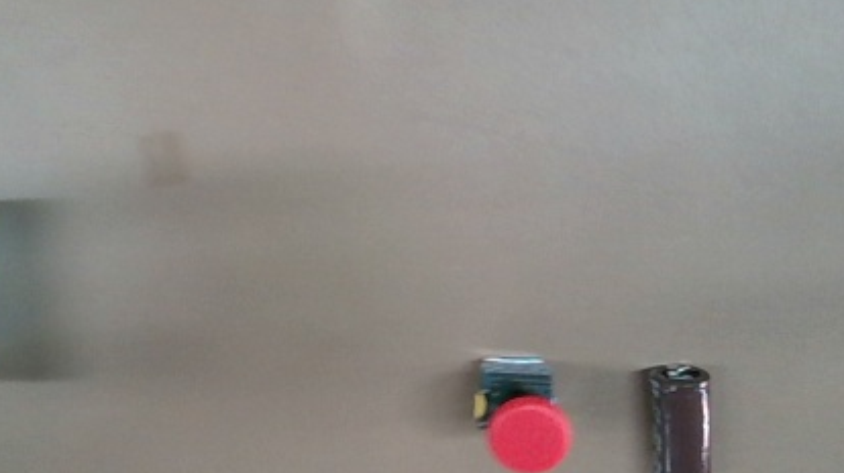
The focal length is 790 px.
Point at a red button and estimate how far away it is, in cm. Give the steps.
Location: (531, 431)
Opposite edges: (500, 406), (557, 462)
Apparent size = √((557 - 500)² + (462 - 406)²) = 80 px
Actual size ≈ 3.8 cm
Depth = focal length · actual size / apparent size = 790 · 3.8 / 80 = 37.5 cm
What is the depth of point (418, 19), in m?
0.41
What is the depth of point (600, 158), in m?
0.42
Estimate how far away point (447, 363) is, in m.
0.45
